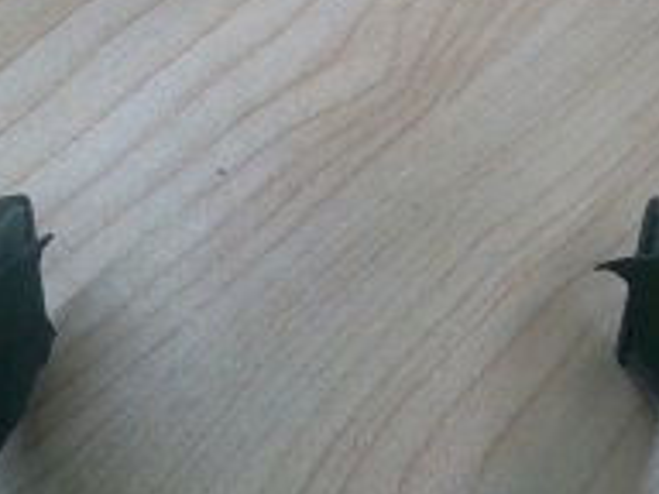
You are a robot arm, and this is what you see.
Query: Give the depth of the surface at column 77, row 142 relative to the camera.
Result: ~11.3 centimeters
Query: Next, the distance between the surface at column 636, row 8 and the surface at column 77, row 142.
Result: ~9.7 centimeters
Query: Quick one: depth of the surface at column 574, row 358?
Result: ~10.4 centimeters
